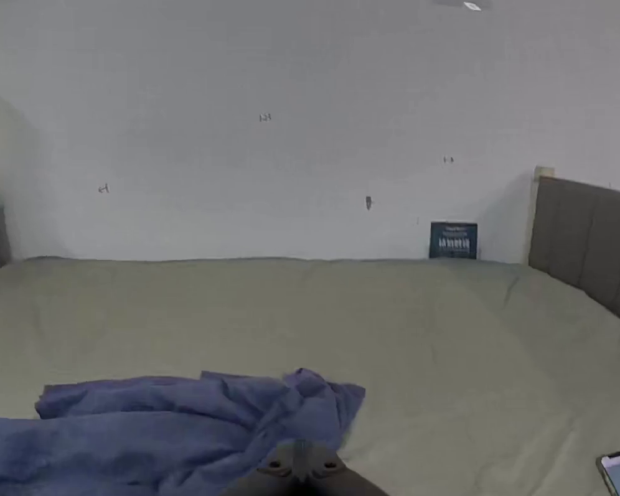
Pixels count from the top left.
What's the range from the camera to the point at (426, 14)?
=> Approx. 100.1 centimeters
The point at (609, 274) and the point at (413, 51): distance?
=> Approx. 88.2 centimeters
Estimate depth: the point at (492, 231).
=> Approx. 117.6 centimeters
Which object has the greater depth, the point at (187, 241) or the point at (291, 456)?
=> The point at (187, 241)
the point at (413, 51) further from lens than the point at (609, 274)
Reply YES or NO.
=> YES
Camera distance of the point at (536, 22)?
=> Approx. 96.6 centimeters
